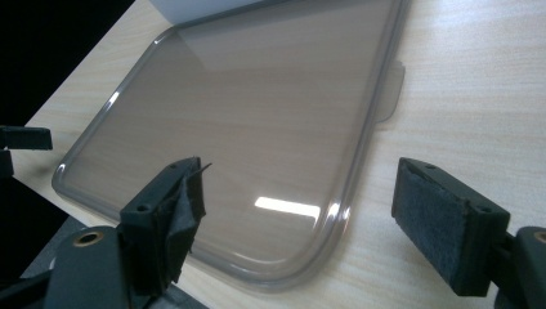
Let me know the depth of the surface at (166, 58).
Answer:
about 13.1 inches
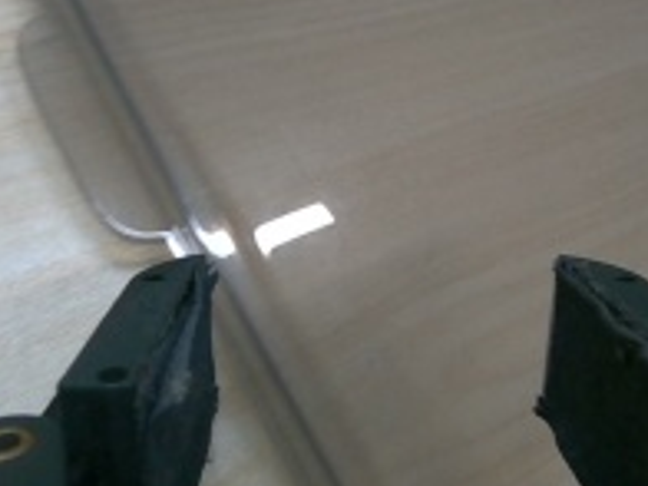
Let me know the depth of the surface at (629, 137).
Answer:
about 6.8 inches
